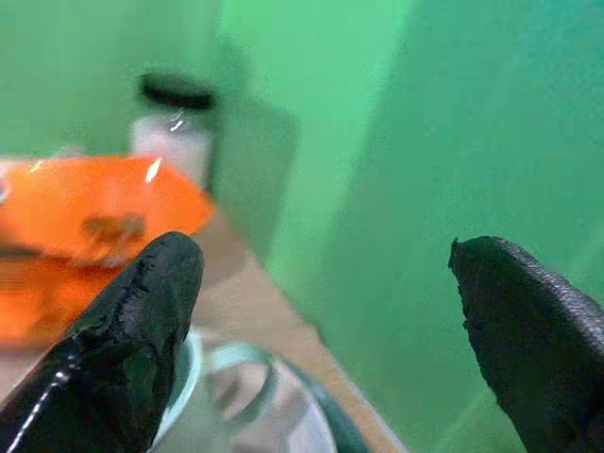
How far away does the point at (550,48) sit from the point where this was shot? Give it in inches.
Roughly 7.1 inches.
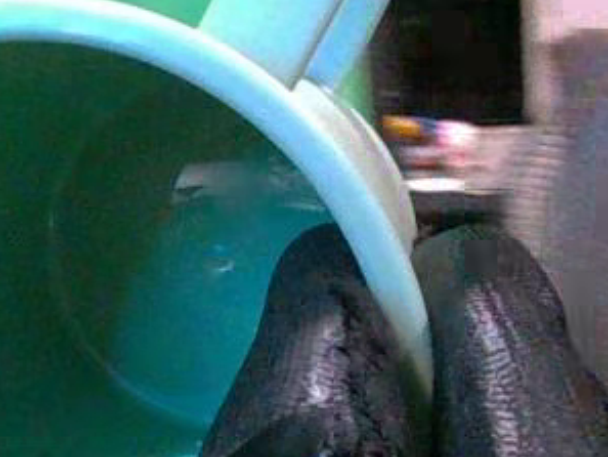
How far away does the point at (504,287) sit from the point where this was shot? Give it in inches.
Roughly 2.9 inches.
